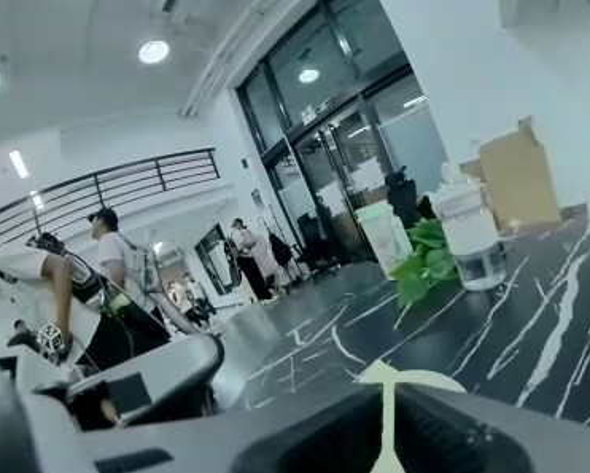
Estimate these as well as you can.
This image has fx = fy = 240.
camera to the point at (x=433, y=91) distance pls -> around 2.33 m
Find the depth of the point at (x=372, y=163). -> around 3.52 m
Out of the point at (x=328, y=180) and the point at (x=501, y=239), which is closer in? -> the point at (x=501, y=239)
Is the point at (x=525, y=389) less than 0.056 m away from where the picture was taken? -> no
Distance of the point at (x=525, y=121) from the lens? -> around 1.62 m
